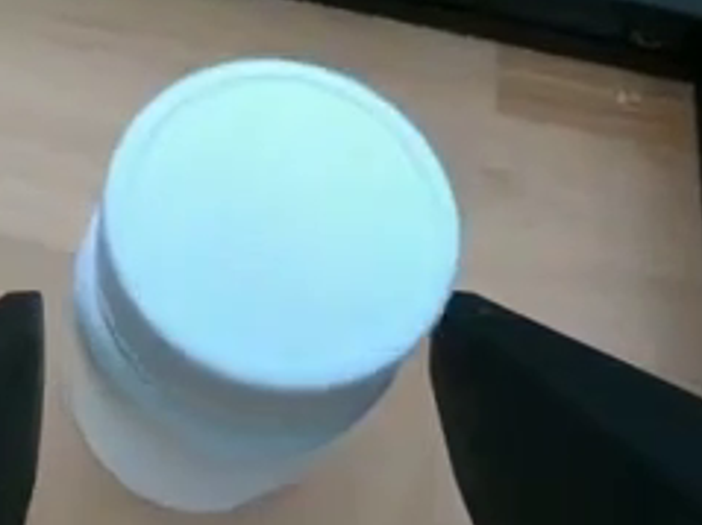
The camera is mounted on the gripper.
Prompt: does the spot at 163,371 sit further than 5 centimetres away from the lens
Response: Yes.

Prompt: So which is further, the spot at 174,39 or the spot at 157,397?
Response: The spot at 174,39.

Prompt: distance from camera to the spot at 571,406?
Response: Around 8.3 centimetres.

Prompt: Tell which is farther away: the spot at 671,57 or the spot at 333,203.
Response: The spot at 671,57.

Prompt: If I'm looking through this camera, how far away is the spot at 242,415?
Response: Around 9.8 centimetres.

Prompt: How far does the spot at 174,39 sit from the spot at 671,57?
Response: Around 9.9 centimetres.

